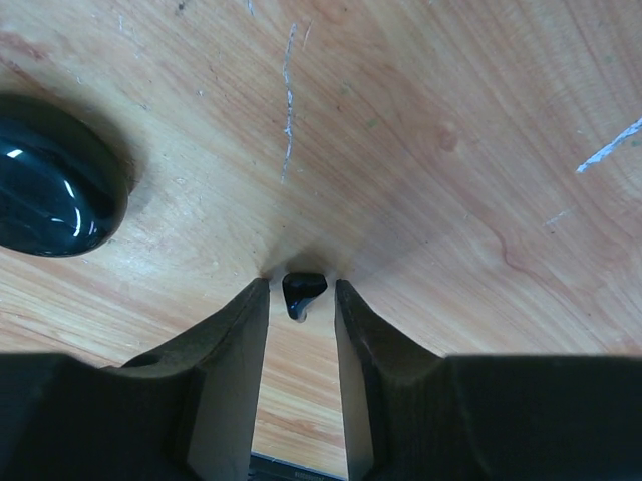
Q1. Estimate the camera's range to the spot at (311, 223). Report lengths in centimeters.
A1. Approximately 13.0 centimeters

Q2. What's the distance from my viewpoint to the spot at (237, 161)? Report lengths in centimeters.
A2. Approximately 11.3 centimeters

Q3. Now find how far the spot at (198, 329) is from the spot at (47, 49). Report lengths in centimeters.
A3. Approximately 7.5 centimeters

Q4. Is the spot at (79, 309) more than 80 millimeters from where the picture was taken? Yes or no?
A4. Yes

